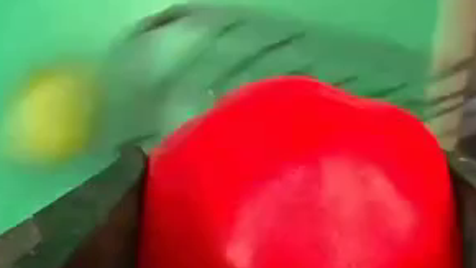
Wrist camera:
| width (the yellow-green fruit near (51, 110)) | 4 centimetres. |
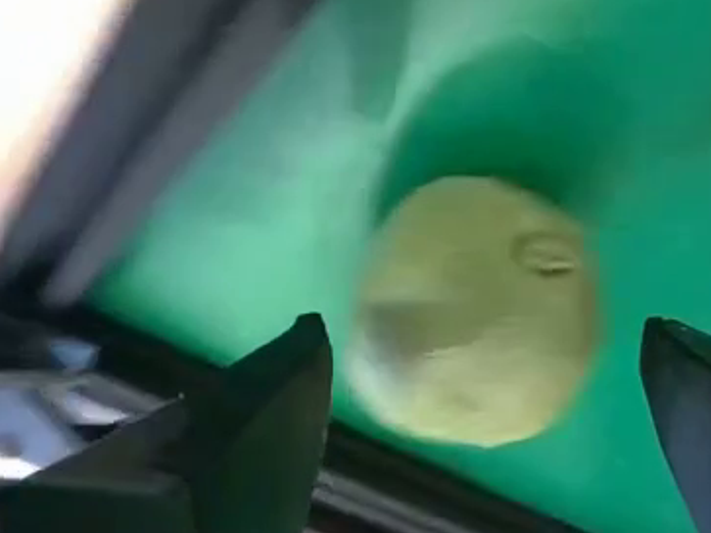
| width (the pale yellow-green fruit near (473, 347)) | 4 centimetres. |
